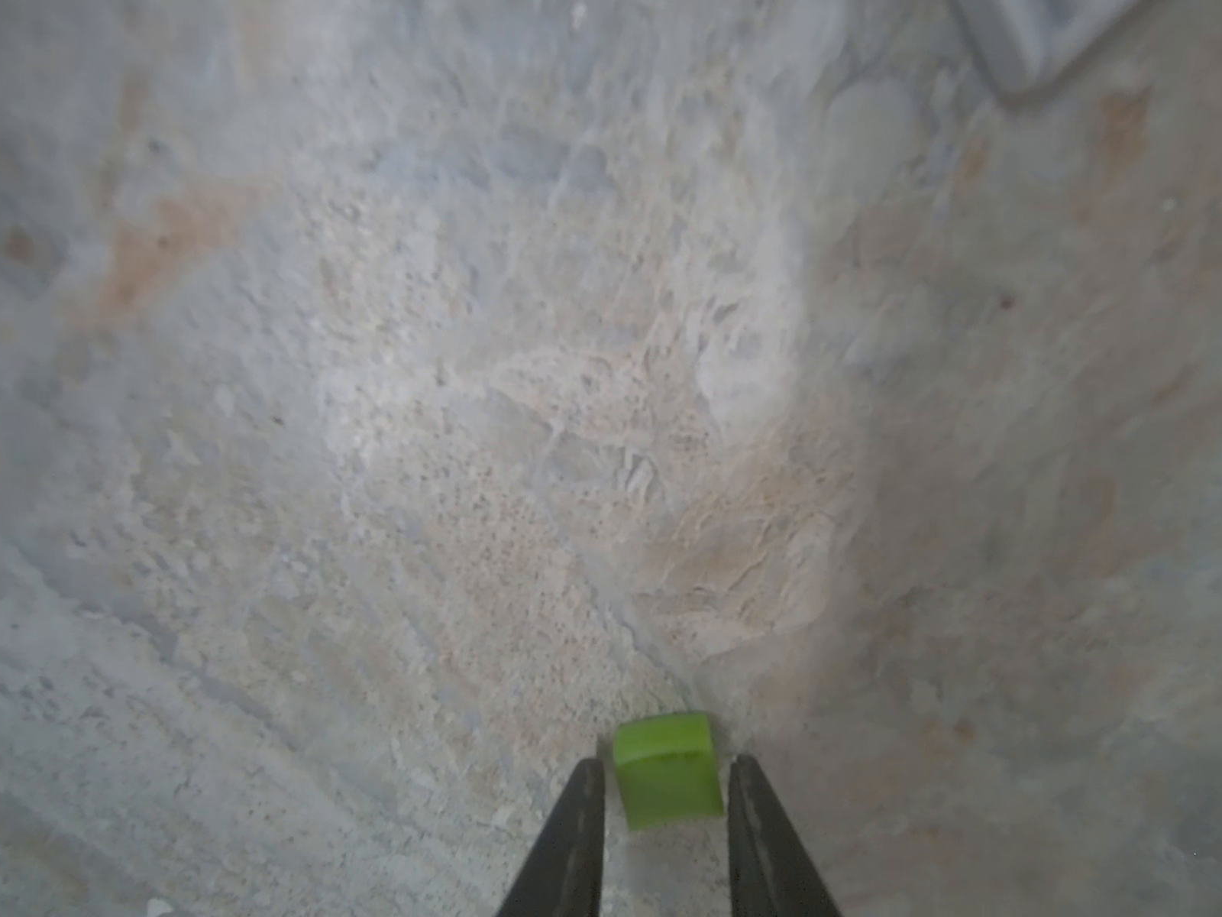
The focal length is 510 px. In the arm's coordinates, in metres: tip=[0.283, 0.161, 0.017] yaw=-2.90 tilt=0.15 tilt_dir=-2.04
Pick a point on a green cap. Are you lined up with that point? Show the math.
Green cap: pixel (668, 781)
Where the gripper would land: (668, 778)
Offset right in the picture: about 0.000 m
Offset up in the picture: about 0.002 m
Picture right, in the arm's axes = (cos(yaw), sin(yaw)) = (cos(-2.90), sin(-2.90)) = (-0.971, -0.239)
Picture up, in the arm's axes = (-sin(yaw), cos(yaw)) = (0.239, -0.971)
Move = offset right * picture right + offset up * picture up = 0.000 * (-0.971, -0.239) + 0.002 * (0.239, -0.971) = (0.000, -0.002) m
Goal = tip + move = (0.283, 0.161) + (0.000, -0.002) = (0.283, 0.159) m
Distance to move = sqrt(0.000^2 + (-0.002)^2) = 0.002 m
Lined up (within 0.02 m)? 0.002 < 0.02, so yes
